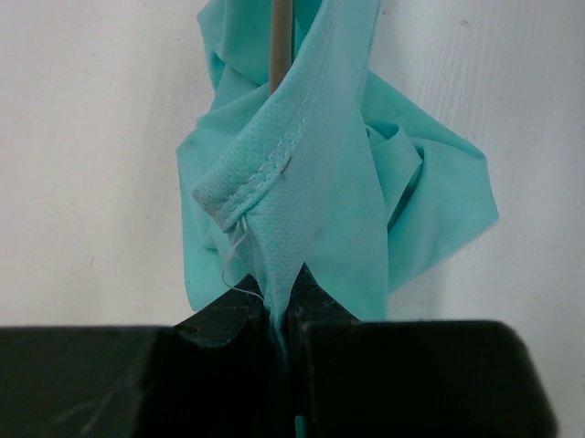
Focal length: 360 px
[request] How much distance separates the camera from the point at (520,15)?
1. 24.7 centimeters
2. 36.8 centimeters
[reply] 1
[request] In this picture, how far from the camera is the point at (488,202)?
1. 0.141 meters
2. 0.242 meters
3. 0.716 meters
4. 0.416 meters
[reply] 2
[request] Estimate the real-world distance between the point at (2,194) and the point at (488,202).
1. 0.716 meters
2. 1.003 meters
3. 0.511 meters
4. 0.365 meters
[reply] 3
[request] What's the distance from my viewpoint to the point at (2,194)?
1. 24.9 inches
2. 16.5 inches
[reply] 2
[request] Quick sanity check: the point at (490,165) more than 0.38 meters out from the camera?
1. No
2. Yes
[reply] 1
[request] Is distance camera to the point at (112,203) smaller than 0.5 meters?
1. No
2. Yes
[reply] 2
